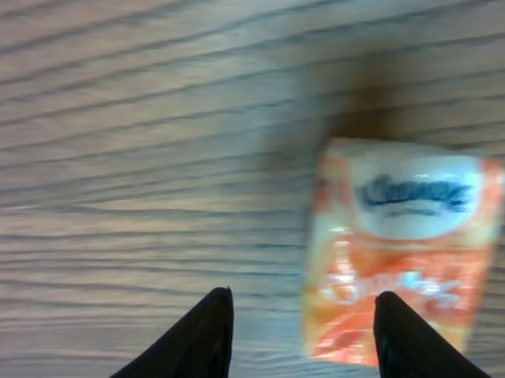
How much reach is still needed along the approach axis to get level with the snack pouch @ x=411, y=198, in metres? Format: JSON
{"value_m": 0.032}
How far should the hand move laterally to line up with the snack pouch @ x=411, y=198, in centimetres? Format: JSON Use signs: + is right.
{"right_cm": 3.4}
